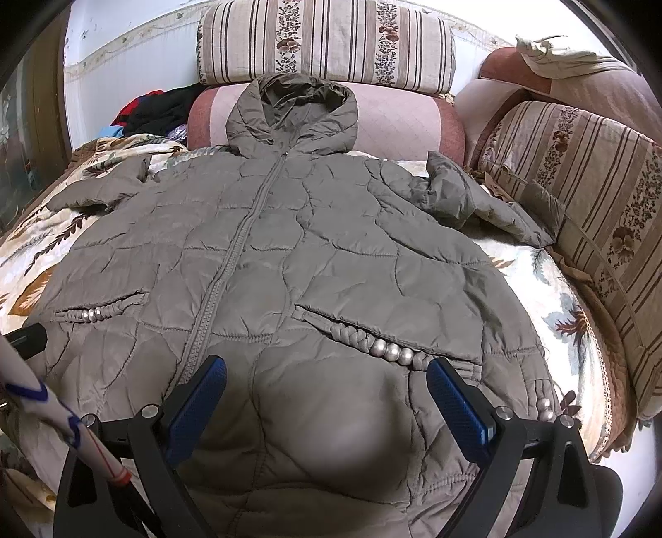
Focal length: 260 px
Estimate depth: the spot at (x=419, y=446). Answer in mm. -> about 115 mm
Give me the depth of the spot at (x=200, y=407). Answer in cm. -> about 7.8 cm
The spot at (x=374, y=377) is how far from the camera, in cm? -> about 14.2 cm
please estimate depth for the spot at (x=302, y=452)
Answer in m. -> about 0.107 m
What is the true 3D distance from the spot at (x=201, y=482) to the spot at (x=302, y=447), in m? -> about 0.057 m
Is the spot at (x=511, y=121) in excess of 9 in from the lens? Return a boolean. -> true
